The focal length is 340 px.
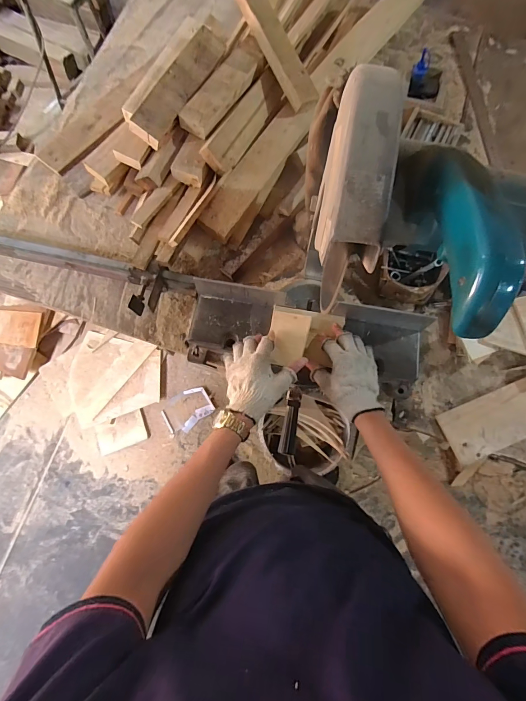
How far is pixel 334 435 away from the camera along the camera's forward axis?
3.552 feet

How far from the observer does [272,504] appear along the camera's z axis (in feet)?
1.480

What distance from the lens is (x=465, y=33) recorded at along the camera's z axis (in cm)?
89.1

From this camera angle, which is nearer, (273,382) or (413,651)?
(413,651)

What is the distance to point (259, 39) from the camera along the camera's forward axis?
2.234ft

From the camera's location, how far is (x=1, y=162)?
1.502 meters

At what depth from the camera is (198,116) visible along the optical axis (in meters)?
0.640

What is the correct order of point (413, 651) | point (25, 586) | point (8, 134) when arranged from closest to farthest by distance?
point (413, 651), point (25, 586), point (8, 134)

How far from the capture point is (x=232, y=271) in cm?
70.2

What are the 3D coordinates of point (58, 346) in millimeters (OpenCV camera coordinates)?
(-839, -16, 1390)

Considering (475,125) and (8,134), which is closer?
(475,125)

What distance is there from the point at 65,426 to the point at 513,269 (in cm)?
151.3

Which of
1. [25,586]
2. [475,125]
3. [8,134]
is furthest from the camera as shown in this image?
[8,134]

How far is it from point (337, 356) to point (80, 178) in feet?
2.283

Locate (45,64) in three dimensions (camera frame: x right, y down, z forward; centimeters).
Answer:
(-89.8, -118.2, 139.9)

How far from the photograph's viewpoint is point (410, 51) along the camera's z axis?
34.49 inches

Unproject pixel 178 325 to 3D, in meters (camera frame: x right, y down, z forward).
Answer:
(-0.178, -0.054, 0.712)

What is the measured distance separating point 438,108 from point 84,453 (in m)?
1.559

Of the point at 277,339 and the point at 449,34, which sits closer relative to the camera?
the point at 277,339

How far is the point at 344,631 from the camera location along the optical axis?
26.6cm

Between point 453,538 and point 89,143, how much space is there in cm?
100.0

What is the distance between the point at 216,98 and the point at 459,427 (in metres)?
0.781

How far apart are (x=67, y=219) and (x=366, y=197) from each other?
0.736 meters
